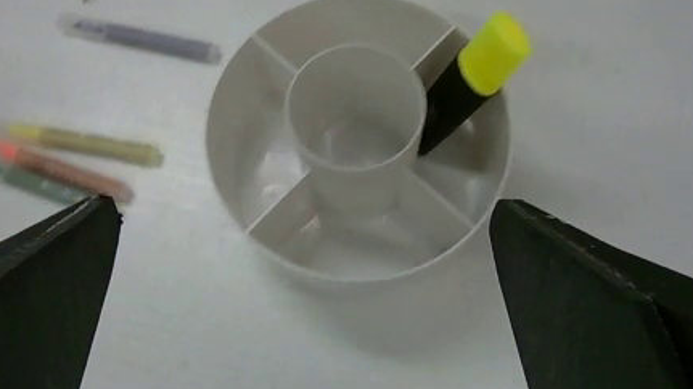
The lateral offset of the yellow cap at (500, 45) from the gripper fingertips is 86 millimeters to the right.
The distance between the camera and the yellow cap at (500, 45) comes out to 274 millimeters.
